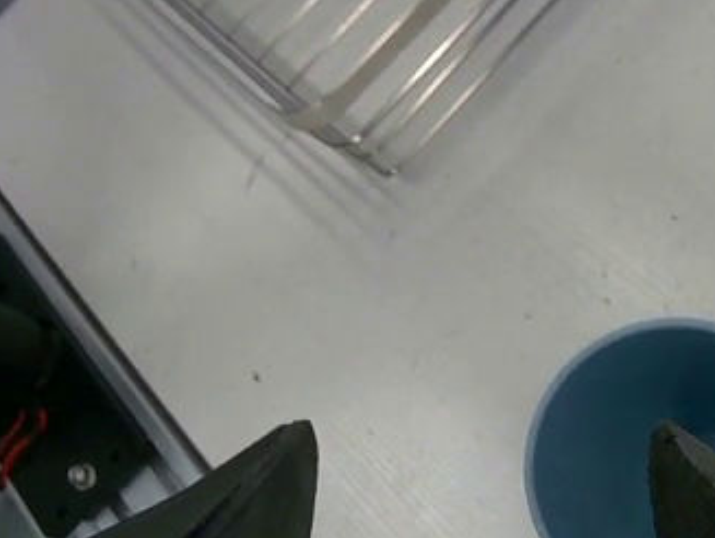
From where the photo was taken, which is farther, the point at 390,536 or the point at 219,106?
the point at 219,106

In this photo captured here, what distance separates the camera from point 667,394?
0.841 ft

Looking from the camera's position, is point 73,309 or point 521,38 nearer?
point 521,38

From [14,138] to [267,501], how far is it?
0.525 meters

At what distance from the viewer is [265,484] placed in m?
0.119

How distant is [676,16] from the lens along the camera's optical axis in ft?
1.373

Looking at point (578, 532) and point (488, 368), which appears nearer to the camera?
point (578, 532)

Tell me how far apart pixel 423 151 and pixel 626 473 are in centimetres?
23.2

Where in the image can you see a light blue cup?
(643, 445)

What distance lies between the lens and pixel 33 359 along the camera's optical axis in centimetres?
47.0

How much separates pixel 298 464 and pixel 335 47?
1.302 feet

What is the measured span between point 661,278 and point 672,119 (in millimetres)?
81

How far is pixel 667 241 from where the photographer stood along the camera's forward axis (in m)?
0.379

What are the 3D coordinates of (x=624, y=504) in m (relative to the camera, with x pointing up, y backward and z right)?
(-0.075, -0.263, 0.085)

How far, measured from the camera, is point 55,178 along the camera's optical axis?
0.560 m

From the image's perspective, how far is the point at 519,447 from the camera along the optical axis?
1.231 feet

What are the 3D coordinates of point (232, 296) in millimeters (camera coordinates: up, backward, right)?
(-15, -472, -65)

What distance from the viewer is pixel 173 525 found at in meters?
0.100
